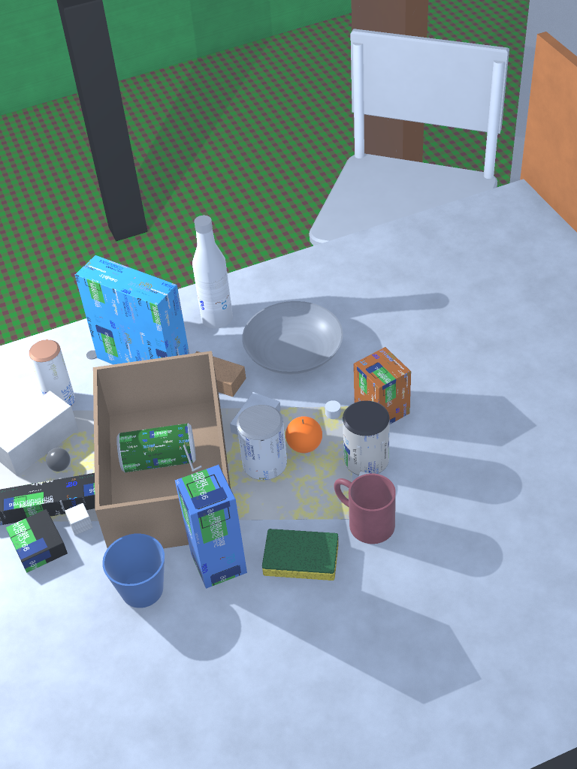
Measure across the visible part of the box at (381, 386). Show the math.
Real size ~ 9.6 cm
Edges: (354, 386), (410, 386)
Size in the image = 410 - 354 = 56 px
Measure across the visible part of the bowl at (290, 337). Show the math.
Real size ~ 18.0 cm
Edges: (242, 337), (342, 337)
Size in the image = 342 - 242 = 100 px
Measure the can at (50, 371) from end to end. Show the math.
Real size ~ 10.3 cm
Edges: (41, 340), (58, 396)
Size in the image = sqrt((58 - 41)**2 + (396 - 340)**2) = 59 px
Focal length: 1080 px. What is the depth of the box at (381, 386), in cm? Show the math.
Distance = focal length * real size / size in the image = 1080 * 9.6 / 56 = 185.1 cm
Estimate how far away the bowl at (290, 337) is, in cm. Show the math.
Distance = focal length * real size / size in the image = 1080 * 18.0 / 100 = 194.4 cm
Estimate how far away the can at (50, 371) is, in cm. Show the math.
Distance = focal length * real size / size in the image = 1080 * 10.3 / 59 = 188.5 cm
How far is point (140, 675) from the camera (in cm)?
153.9
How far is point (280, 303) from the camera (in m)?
1.996
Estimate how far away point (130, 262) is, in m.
3.593
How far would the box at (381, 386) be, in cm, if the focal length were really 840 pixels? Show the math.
Distance = focal length * real size / size in the image = 840 * 9.6 / 56 = 144.0 cm
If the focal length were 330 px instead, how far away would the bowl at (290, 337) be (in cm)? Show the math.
Distance = focal length * real size / size in the image = 330 * 18.0 / 100 = 59.4 cm
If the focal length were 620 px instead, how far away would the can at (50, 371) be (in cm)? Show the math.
Distance = focal length * real size / size in the image = 620 * 10.3 / 59 = 108.2 cm
